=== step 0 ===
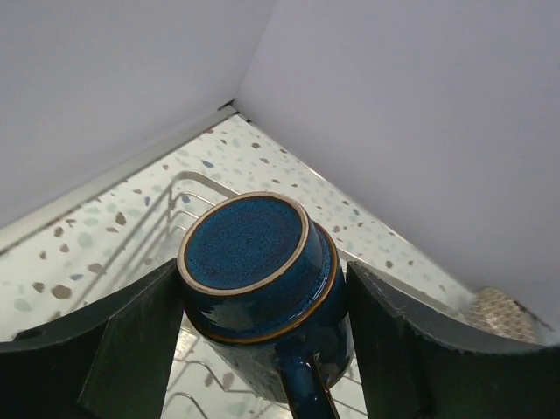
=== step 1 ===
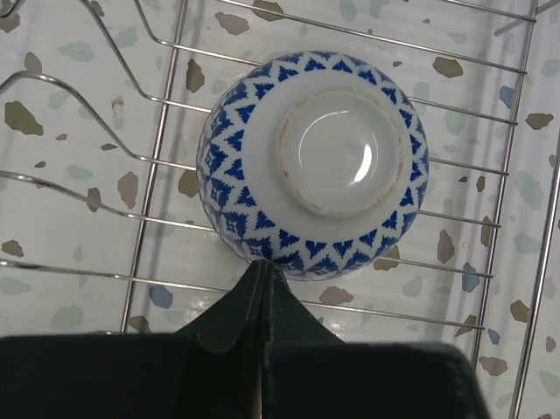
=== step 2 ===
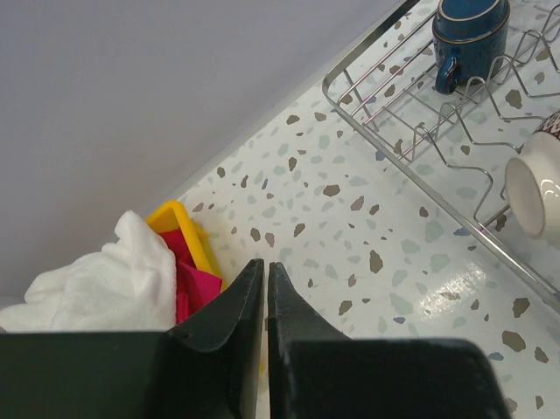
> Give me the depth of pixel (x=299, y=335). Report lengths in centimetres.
7.3 cm.
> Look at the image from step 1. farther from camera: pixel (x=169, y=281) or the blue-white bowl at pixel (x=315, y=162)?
Pixel (x=169, y=281).
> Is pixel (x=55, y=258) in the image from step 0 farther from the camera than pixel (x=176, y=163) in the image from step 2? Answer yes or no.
No.
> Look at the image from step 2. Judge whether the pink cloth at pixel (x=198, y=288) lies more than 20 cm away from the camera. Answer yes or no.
Yes.
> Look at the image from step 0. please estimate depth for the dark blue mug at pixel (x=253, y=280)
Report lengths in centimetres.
10.4 cm.
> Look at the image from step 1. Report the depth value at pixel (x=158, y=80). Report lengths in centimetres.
20.0 cm.
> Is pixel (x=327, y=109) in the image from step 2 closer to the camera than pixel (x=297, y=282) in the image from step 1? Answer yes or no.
No.
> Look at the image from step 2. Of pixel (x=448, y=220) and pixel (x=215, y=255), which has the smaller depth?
Pixel (x=448, y=220).
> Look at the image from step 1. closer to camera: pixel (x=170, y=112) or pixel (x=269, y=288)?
Pixel (x=269, y=288).
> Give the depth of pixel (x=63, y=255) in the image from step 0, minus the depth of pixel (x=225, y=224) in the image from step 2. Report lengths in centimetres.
-10.0 cm.
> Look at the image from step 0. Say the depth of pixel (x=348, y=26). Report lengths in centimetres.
56.9 cm.
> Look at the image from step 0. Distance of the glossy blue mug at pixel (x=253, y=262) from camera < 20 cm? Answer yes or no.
Yes.
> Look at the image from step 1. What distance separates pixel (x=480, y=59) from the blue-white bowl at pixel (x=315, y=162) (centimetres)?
16.7 cm.
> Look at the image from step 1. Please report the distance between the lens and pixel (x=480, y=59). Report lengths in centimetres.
21.7 cm.
